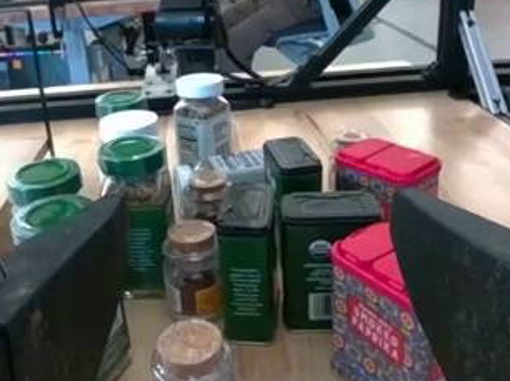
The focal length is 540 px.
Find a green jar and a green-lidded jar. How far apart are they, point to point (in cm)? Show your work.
Green jar: pixel (49, 177), depth ≈ 32.4 cm
Green-lidded jar: pixel (130, 155), depth ≈ 35.4 cm
Gap in the image plane ≈ 4.6 cm
Depth gap = 35.4 - 32.4 = 3.0 cm
Straight-line distance = √(gap in the image plane² + depth gap²) = √(4.6² + 3.0²) = 5.5 cm
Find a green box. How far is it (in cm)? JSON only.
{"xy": [322, 217], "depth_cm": 31.1}
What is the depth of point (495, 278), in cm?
7.4
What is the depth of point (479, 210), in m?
0.462
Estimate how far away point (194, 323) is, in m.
0.263
